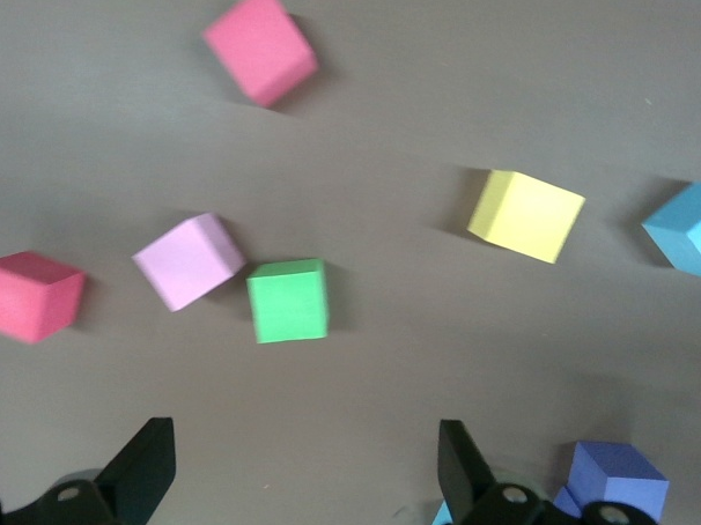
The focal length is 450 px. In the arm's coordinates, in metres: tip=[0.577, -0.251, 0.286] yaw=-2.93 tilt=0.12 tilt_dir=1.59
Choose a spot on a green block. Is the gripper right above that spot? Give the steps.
Green block: pixel (286, 290)
Going straight down, the gripper lands at: (330, 276)
Error right in the picture ≈ -0.037 m
Error up in the picture ≈ 0.001 m
Picture right, in the arm's axes = (cos(yaw), sin(yaw)) = (cos(-2.93), sin(-2.93)) = (-0.978, -0.210)
Picture up, in the arm's axes = (-sin(yaw), cos(yaw)) = (0.210, -0.978)
Move = error right × picture right + error up × picture up = -0.037 × (-0.978, -0.210) + 0.001 × (0.210, -0.978) = (0.036, 0.007) m
Goal = tip + move = (0.577, -0.251) + (0.036, 0.007) = (0.613, -0.244) m
Length of the move = √(0.036² + 0.007²) = 0.037 m
Lined up (within 0.02 m)? 0.037 ≥ 0.02, so no
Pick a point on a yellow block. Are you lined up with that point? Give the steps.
Yellow block: pixel (524, 215)
Going straight down, the gripper lands at: (330, 276)
Error right in the picture ≈ 0.163 m
Error up in the picture ≈ 0.064 m
Picture right, in the arm's axes = (cos(yaw), sin(yaw)) = (cos(-2.93), sin(-2.93)) = (-0.978, -0.210)
Picture up, in the arm's axes = (-sin(yaw), cos(yaw)) = (0.210, -0.978)
Move = error right × picture right + error up × picture up = 0.163 × (-0.978, -0.210) + 0.064 × (0.210, -0.978) = (-0.146, -0.097) m
Goal = tip + move = (0.577, -0.251) + (-0.146, -0.097) = (0.431, -0.348) m
Length of the move = √((-0.146)² + (-0.097)²) = 0.175 m
Lined up (within 0.02 m)? 0.175 ≥ 0.02, so no
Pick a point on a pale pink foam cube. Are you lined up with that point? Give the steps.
Pale pink foam cube: pixel (257, 42)
Going straight down, the gripper lands at: (330, 276)
Error right in the picture ≈ -0.052 m
Error up in the picture ≈ 0.200 m
Picture right, in the arm's axes = (cos(yaw), sin(yaw)) = (cos(-2.93), sin(-2.93)) = (-0.978, -0.210)
Picture up, in the arm's axes = (-sin(yaw), cos(yaw)) = (0.210, -0.978)
Move = error right × picture right + error up × picture up = -0.052 × (-0.978, -0.210) + 0.200 × (0.210, -0.978) = (0.093, -0.185) m
Goal = tip + move = (0.577, -0.251) + (0.093, -0.185) = (0.670, -0.436) m
Length of the move = √(0.093² + (-0.185)²) = 0.207 m
Lined up (within 0.02 m)? 0.207 ≥ 0.02, so no
